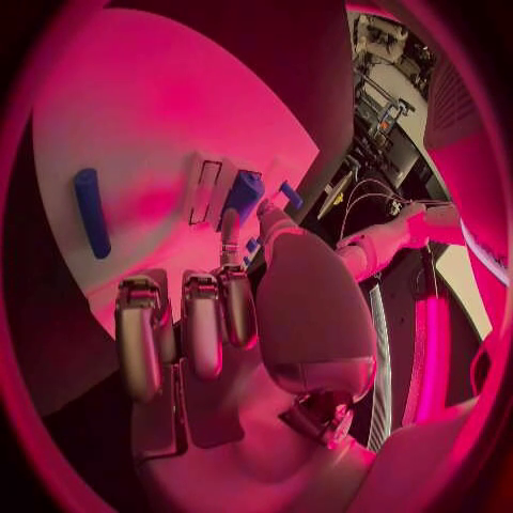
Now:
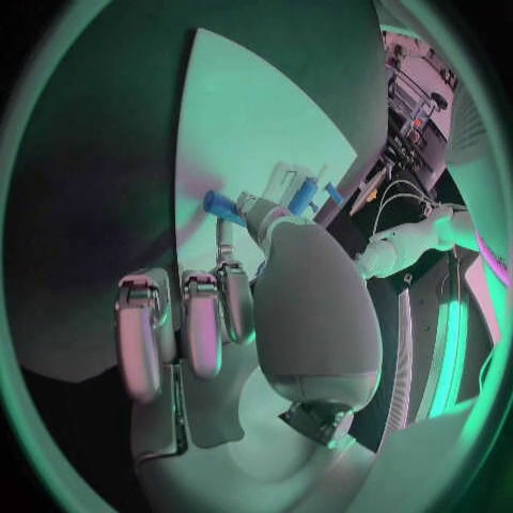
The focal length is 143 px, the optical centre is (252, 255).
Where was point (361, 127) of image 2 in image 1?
[323, 116]
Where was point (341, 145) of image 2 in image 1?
[296, 135]
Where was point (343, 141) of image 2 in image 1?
[299, 129]
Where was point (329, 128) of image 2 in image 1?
[275, 107]
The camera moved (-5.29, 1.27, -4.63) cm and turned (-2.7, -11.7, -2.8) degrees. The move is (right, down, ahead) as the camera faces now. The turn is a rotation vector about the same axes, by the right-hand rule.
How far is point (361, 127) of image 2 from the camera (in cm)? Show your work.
In image 1: (323, 116)
Lens distortion: too large to triangulate
Depth ≈ 19.3 cm
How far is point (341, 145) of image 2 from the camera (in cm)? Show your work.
In image 1: (296, 135)
Lens distortion: too large to triangulate
Depth ≈ 19.7 cm
